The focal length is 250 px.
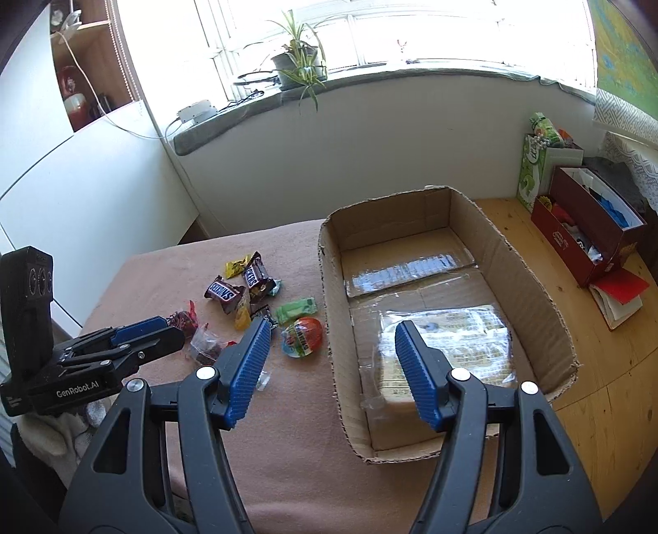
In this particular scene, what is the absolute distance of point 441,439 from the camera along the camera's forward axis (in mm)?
144

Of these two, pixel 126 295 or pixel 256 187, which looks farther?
pixel 256 187

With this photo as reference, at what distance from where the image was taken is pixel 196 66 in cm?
86.8

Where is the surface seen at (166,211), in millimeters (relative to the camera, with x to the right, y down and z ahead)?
(-561, -164, 723)

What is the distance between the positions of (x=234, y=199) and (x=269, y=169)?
177 mm

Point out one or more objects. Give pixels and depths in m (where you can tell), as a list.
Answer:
- cardboard box (530, 270)
- red box (588, 229)
- wrapped bread pack (448, 345): 0.166 m
- wooden bench (617, 394)
- potted plant (297, 61): 0.426 m
- green carton (534, 164): 0.540 m

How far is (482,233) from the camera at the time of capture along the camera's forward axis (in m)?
0.233

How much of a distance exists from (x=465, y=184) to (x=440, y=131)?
0.669 feet

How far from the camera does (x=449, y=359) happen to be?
15.6cm

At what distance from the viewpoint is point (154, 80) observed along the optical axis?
1.862 feet

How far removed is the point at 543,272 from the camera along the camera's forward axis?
1.568ft

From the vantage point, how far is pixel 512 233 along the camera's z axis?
0.599 metres

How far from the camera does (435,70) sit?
0.484m

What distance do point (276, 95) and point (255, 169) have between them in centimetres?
25.0

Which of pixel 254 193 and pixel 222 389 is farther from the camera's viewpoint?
pixel 254 193

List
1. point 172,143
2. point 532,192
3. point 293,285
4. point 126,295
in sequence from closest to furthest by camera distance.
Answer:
point 293,285
point 126,295
point 532,192
point 172,143

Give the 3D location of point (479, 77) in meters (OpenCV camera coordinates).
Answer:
(0.405, -0.498, 0.466)

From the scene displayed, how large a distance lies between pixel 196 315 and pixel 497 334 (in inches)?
14.06
